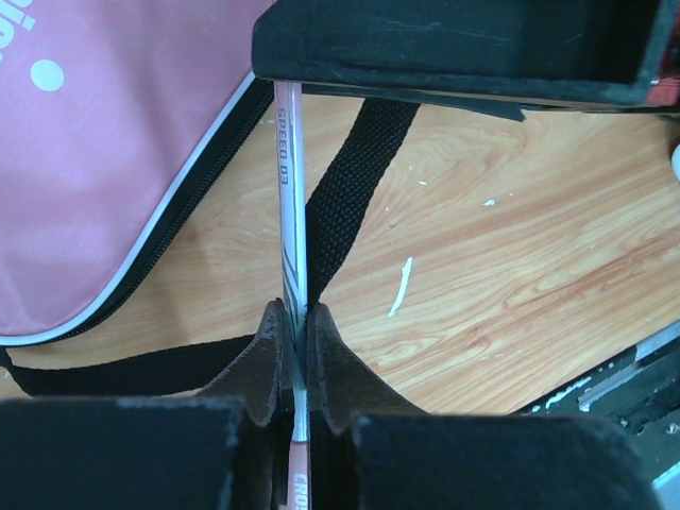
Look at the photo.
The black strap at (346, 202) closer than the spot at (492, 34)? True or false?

false

